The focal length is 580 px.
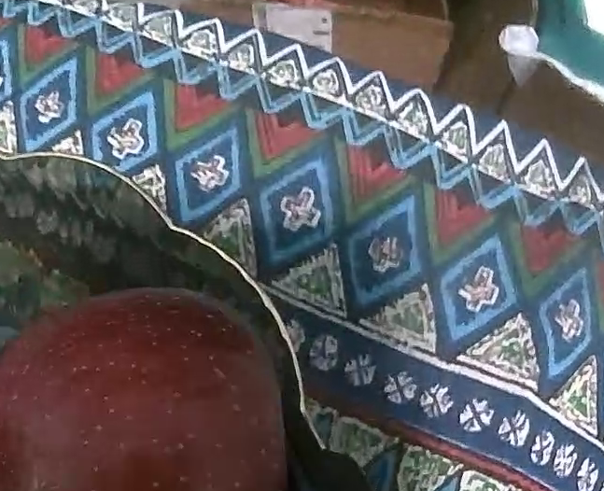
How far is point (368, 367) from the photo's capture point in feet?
0.621

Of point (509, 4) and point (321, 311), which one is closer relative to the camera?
point (321, 311)

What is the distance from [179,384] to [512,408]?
0.421ft

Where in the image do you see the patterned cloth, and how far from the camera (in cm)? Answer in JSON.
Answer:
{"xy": [417, 250], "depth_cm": 20.3}

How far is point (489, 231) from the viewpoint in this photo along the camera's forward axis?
20.3 centimetres

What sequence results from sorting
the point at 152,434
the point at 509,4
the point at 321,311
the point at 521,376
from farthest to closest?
the point at 509,4 → the point at 321,311 → the point at 521,376 → the point at 152,434

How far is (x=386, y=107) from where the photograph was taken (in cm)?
21.1

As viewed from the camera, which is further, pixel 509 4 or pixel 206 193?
pixel 509 4

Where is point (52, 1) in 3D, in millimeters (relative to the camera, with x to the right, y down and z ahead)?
(-102, -109, 219)

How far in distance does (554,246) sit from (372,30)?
394 mm

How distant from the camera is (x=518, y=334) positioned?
184mm

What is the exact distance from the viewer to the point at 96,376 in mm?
82

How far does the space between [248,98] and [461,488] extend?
15.6 centimetres

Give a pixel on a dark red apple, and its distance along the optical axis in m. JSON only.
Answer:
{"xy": [123, 474], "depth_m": 0.077}

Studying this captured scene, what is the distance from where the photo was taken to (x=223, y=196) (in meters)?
0.206

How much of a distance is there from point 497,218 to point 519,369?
0.055 m

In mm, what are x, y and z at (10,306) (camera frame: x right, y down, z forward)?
(-107, 23, 194)

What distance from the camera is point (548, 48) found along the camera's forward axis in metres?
0.323

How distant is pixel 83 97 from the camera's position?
0.212 m
